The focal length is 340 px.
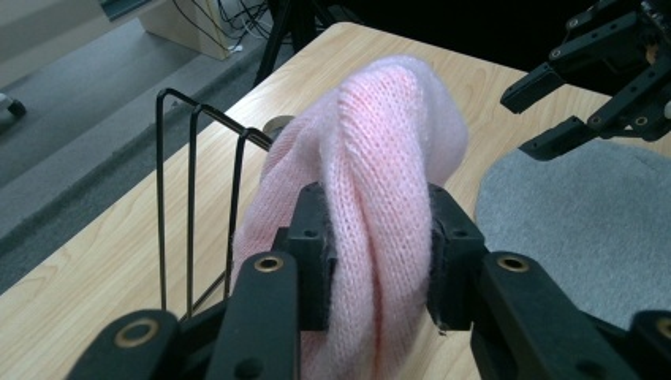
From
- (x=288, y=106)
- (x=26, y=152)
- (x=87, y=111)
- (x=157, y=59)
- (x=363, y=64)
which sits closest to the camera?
(x=288, y=106)

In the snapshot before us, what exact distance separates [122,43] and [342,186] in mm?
2010

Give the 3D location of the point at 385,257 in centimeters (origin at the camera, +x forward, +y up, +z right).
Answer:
(8.1, -1.6, 1.2)

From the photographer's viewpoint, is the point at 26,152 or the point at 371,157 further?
the point at 26,152

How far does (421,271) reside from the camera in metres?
0.08

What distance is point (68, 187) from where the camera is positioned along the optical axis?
3.724 ft

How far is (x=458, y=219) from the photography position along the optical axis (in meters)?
0.09

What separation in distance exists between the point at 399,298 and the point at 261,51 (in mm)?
1672

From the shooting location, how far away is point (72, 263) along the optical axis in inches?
12.41

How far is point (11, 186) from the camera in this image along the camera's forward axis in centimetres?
114.9

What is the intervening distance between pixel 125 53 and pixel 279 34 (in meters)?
0.83

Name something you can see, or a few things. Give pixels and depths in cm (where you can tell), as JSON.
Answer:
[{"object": "pink knitted hat", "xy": [380, 149], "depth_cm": 8.6}, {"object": "black wire rack", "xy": [193, 197]}]

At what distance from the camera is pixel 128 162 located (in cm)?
119.0

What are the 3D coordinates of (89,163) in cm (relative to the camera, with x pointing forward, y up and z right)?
(119.4, 9.2, -86.6)

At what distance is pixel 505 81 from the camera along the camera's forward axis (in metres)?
0.44

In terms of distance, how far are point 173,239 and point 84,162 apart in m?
1.15

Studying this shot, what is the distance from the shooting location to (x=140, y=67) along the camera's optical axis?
1.53 meters

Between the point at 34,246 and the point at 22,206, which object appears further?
the point at 22,206
